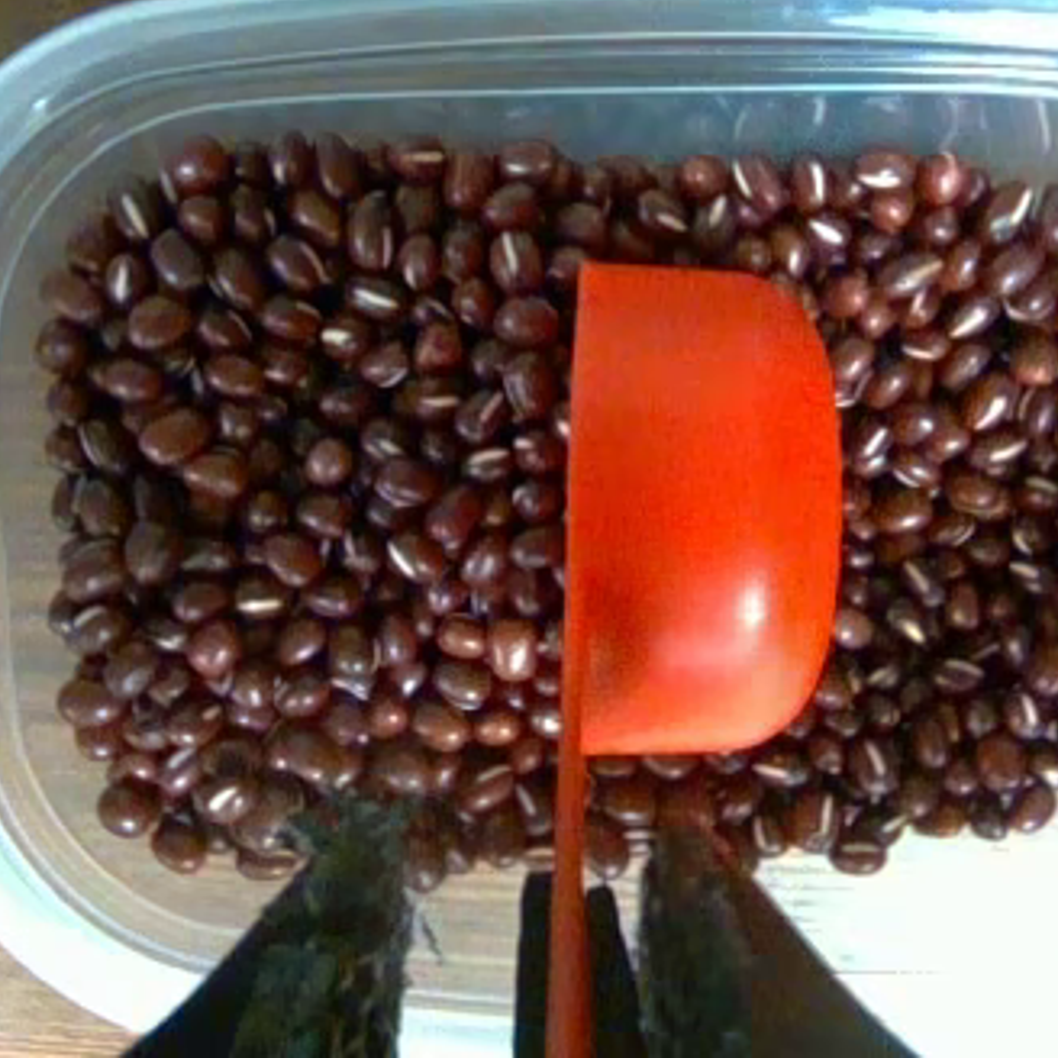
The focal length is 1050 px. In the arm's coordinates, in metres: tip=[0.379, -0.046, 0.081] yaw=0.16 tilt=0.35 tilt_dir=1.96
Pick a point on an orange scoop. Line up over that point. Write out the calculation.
Orange scoop: at (708, 424)
Spot straight below the gripper: (559, 732)
Gap right in the picture ≈ 0.016 m
Gap up in the picture ≈ 0.039 m
Picture right, in the arm's axes = (cos(yaw), sin(yaw)) = (cos(0.16), sin(0.16)) = (0.987, 0.159)
Picture up, in the arm's axes = (-sin(yaw), cos(yaw)) = (-0.159, 0.987)
Move = gap right × picture right + gap up × picture up = 0.016 × (0.987, 0.159) + 0.039 × (-0.159, 0.987) = (0.010, 0.041) m
Target = tip + move = (0.379, -0.046) + (0.010, 0.041) = (0.389, -0.005) m
Distance to move = √(0.010² + 0.041²) = 0.042 m
Lined up before moving (within 0.02 m)? 0.042 ≥ 0.02, so no
